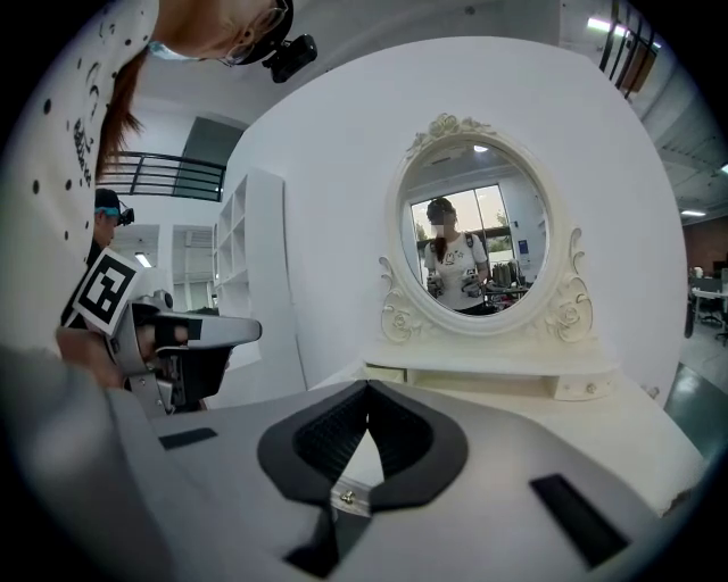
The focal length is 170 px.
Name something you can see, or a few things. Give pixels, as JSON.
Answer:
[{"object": "mirror", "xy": [479, 238]}]

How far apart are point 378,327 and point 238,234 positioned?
1.07m

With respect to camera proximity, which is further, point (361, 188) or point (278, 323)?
point (278, 323)

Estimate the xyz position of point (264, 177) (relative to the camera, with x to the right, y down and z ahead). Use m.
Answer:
(-0.653, -0.740, 0.880)

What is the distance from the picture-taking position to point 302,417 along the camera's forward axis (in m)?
0.06

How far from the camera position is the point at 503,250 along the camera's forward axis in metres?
0.41

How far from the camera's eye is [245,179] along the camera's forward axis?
0.82m

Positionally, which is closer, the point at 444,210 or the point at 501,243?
the point at 501,243

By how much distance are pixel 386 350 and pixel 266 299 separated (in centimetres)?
72.1

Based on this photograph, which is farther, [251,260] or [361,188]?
[251,260]

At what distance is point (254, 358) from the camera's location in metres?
0.82

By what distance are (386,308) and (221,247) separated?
4.792 ft

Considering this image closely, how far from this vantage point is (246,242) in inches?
31.64

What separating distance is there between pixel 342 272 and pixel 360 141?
612 millimetres

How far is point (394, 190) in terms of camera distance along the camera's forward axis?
20.66 inches

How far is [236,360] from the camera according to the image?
80.0 cm

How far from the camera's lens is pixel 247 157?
1499mm

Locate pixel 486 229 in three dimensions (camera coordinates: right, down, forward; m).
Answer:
(0.353, -0.193, 0.435)
